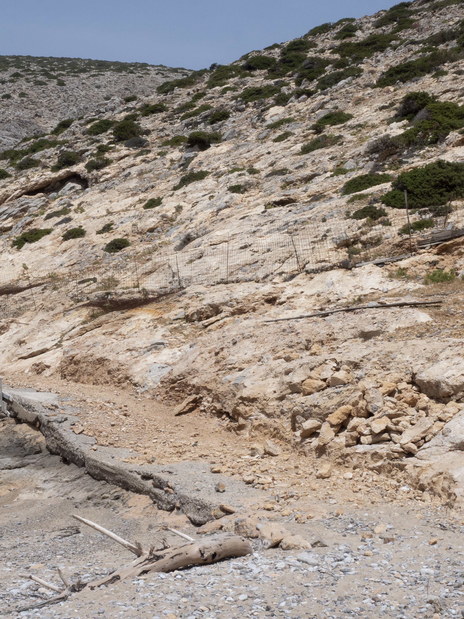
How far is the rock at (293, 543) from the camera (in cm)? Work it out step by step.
Endpoints: (279, 545), (310, 544)
True span ≈ 22.3 cm
Apparent span = sqrt((310 - 279)^2 + (545 - 544)^2) = 31 px
Focal length ≈ 950 px
Depth = focal length * true span / apparent span = 950 * 22.3 / 31 = 683.4 cm
